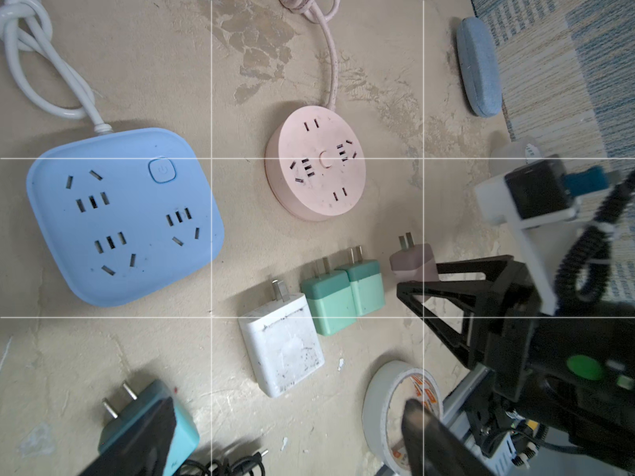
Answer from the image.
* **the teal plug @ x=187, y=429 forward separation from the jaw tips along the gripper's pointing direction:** 3.9 centimeters
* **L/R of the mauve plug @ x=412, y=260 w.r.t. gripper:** right
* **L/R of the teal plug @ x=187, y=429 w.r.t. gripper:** left
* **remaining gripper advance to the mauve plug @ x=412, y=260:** 16.3 centimeters
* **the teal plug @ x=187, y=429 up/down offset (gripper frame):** down 9.7 centimeters
